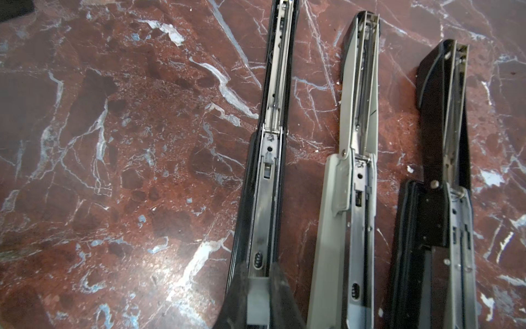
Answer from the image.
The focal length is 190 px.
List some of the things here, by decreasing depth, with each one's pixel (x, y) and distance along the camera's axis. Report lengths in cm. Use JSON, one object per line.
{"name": "black plastic part", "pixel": [345, 44], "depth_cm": 19.2}
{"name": "black plastic part", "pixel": [422, 224], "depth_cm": 14.1}
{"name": "black plastic part", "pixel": [241, 246], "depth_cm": 13.3}

